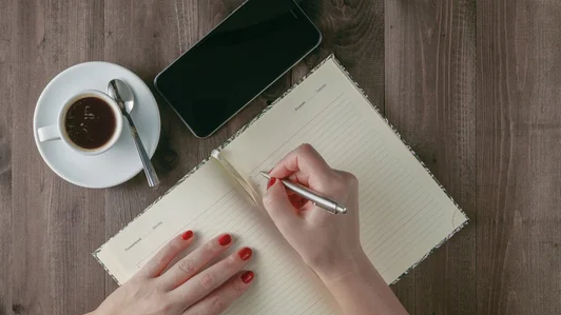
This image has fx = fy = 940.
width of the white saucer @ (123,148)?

approx. 12.0 centimetres

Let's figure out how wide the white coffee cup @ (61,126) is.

approx. 7.9 centimetres

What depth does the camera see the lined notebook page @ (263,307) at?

approx. 90.3 centimetres

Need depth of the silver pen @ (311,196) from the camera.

approx. 83.2 centimetres

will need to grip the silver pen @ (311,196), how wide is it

approx. 0.8 centimetres

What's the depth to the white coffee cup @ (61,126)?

approx. 88.1 centimetres

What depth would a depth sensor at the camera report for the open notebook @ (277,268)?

approx. 90.2 centimetres

